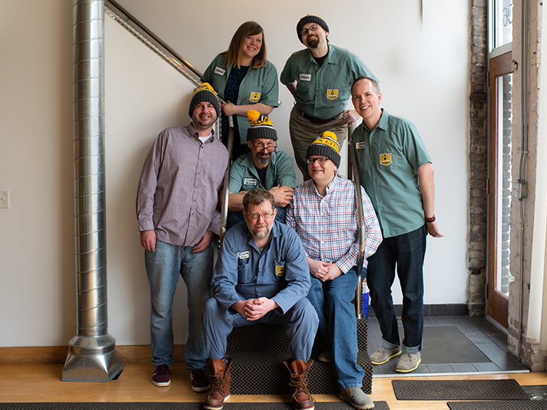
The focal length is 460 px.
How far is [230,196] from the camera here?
301 centimetres

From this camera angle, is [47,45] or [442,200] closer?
[47,45]

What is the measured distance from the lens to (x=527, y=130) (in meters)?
3.04

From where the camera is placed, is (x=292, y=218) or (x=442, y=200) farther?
(x=442, y=200)

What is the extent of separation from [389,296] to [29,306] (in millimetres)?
2501

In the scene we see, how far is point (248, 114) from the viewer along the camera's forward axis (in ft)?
10.0

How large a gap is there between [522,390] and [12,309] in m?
3.38

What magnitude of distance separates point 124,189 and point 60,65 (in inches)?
36.8

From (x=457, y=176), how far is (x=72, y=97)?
320 cm

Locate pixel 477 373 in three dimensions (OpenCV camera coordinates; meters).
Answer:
(1.31, 1.09, 2.97)

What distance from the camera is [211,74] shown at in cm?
325

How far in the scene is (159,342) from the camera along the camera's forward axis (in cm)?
300

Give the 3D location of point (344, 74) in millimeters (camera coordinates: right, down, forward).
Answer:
(485, -893, 3157)

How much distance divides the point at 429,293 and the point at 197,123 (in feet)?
8.66

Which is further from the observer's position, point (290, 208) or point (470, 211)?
point (470, 211)

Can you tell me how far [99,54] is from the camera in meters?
3.02

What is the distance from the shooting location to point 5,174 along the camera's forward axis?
3.24 metres

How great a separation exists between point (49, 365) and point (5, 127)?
1678 millimetres

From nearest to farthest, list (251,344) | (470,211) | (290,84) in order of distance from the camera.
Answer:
(251,344) < (290,84) < (470,211)

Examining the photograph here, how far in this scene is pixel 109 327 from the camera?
3.30 meters

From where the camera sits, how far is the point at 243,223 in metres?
2.81

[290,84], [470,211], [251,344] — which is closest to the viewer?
[251,344]

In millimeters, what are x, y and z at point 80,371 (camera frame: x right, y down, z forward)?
(-1255, 1086, 3045)
